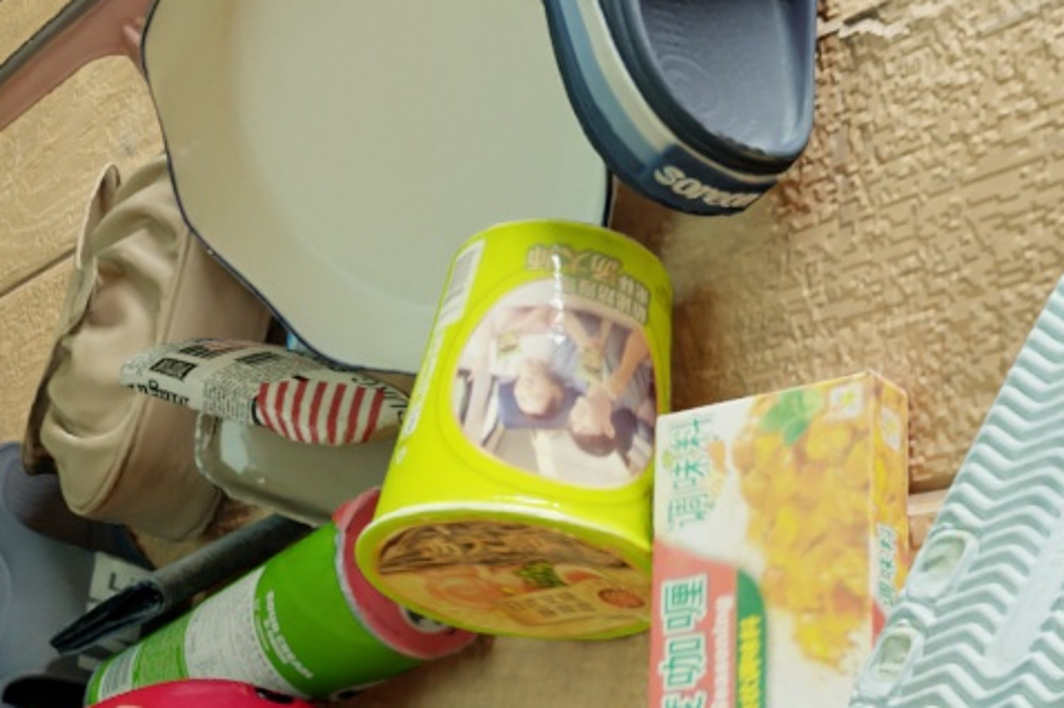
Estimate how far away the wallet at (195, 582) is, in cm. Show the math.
Opposite edges: (58, 653), (299, 520)
Real span ~ 12.9 cm
Span in the image = sqrt((299 - 58)**2 + (653 - 520)**2) = 275 px
Focal length ~ 2040 px
Depth = focal length * real span / span in the image = 2040 * 12.9 / 275 = 95.7 cm
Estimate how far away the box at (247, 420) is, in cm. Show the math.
Opposite edges: (119, 376), (389, 460)
Real span ~ 12.2 cm
Span in the image = sqrt((389 - 119)**2 + (460 - 376)**2) = 283 px
Depth = focal length * real span / span in the image = 2040 * 12.2 / 283 = 87.9 cm
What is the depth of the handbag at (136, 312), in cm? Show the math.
Opposite edges: (163, 156), (64, 503)
Real span ~ 18.2 cm
Span in the image = sqrt((163 - 64)**2 + (503 - 156)**2) = 361 px
Depth = focal length * real span / span in the image = 2040 * 18.2 / 361 = 102.8 cm
